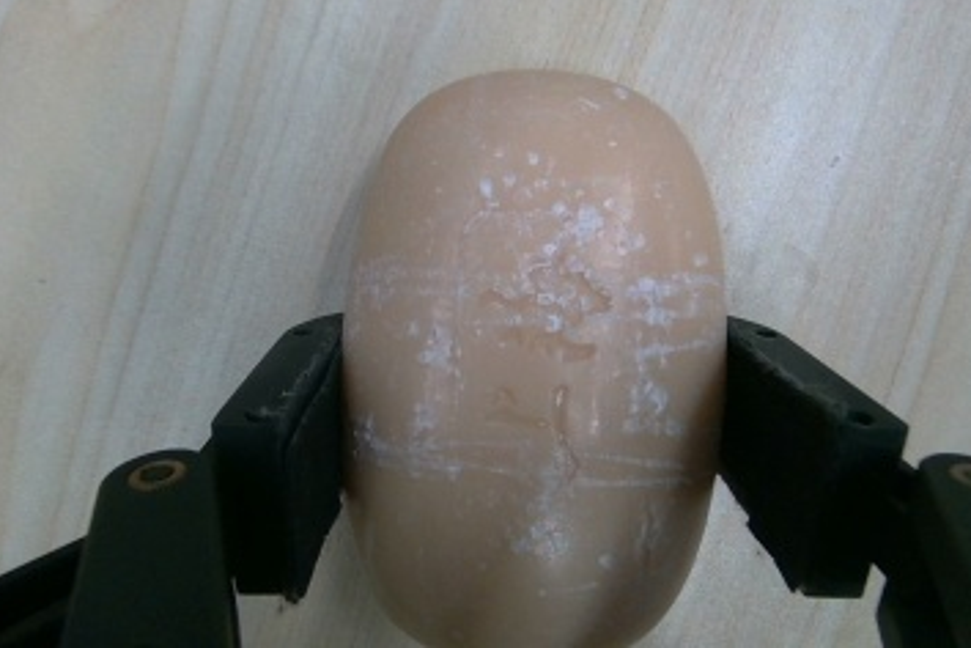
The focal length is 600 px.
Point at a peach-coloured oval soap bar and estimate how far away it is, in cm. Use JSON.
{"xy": [536, 308], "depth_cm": 7.2}
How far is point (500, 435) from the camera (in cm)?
7.2
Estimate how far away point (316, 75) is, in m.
0.110
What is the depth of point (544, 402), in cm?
7.2
